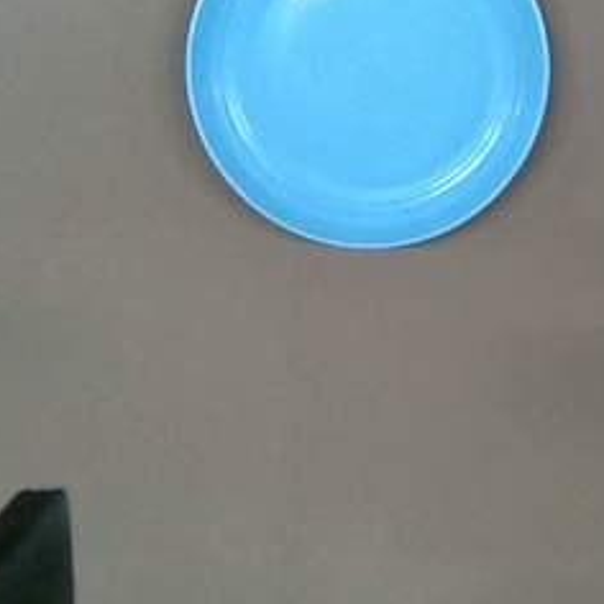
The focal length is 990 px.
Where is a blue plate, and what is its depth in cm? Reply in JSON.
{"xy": [369, 47], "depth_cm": 55.8}
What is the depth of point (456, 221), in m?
0.559
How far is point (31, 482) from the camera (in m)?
0.605
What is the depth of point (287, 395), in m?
0.597
